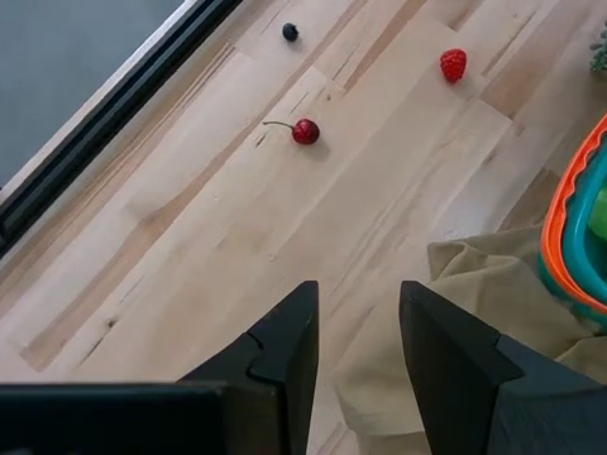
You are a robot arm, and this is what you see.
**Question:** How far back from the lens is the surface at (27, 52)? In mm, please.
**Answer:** 1401

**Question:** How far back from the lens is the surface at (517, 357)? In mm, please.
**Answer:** 64

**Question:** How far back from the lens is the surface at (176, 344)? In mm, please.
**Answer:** 334

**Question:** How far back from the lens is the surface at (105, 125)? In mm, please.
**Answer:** 365

